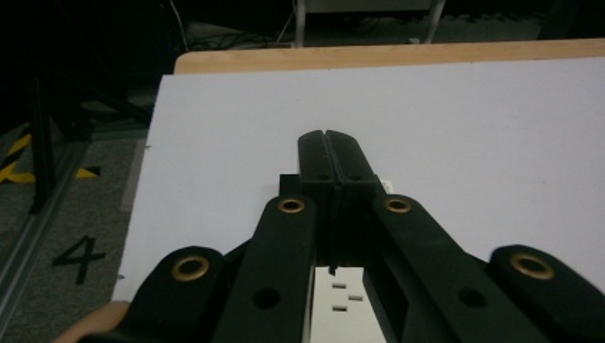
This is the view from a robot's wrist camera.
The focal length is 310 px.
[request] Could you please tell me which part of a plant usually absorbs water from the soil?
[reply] The roots usually absorb water from the soil.
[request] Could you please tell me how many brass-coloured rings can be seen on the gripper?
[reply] There are four brass-coloured rings visible on the gripper.
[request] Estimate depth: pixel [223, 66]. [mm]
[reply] 425 millimetres.
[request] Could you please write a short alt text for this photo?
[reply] A black robotic gripper reaches over a white tabletop, with a white power outlet unit partly visible beneath it.
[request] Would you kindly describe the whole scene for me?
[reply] A black gripper with its jaws together extends over a white surface that has a light wooden edge at the back. A white object with socket slots is partly hidden beneath the gripper. The background is dark, with a grey floor and some yellow and black tape on the left.
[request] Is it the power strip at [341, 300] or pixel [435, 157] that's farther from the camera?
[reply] Pixel [435, 157], I'd say.
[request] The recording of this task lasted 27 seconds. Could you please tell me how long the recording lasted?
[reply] The recording lasted 27 seconds.
